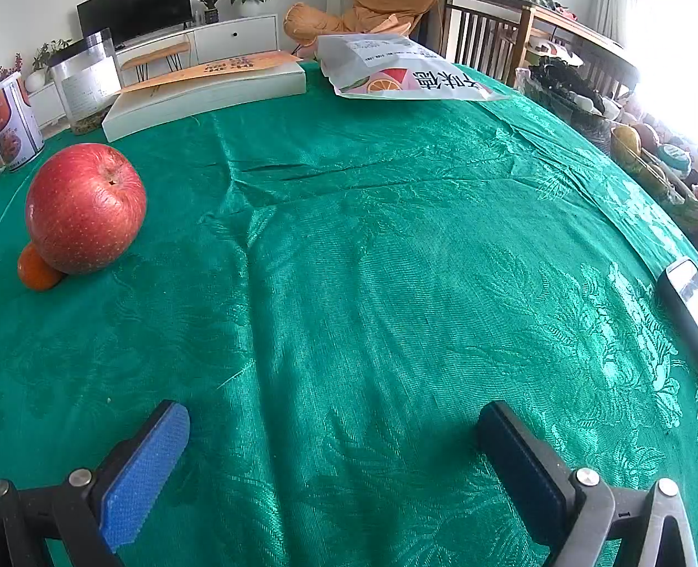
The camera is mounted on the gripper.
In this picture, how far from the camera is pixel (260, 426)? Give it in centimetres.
10.5 centimetres
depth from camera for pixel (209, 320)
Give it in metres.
0.130 metres
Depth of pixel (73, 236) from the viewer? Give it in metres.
0.113 metres
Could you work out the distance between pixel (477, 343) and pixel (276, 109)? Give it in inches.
9.9 inches
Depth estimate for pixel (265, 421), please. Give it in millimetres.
106 millimetres
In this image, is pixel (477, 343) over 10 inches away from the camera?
no
